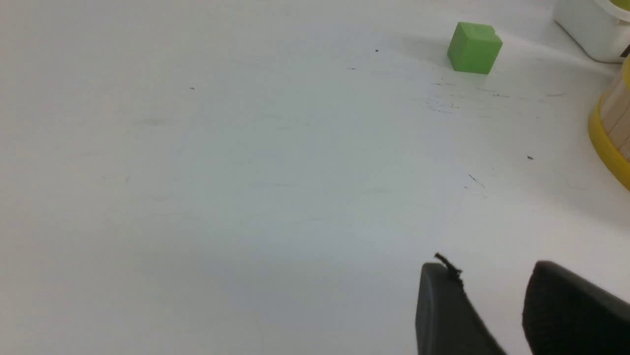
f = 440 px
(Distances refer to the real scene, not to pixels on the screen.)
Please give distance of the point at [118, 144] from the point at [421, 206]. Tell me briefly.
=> Looks like 0.220 meters.
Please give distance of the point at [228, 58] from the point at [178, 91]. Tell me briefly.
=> Looks like 0.074 meters.
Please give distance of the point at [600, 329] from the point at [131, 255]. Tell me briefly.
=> Looks like 0.232 meters.
